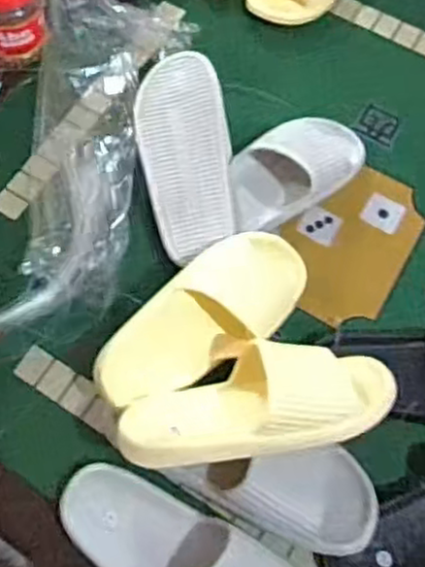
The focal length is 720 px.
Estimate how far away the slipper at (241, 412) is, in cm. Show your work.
Edges: (117, 423), (396, 380)
Physical span across the line of sight ≈ 27.5 cm
Span in the image = √((396 - 117)² + (423 - 380)²) = 282 px
Distance from the camera = focal length × physical span / span in the image = 720 × 27.5 / 282 = 70.2 cm
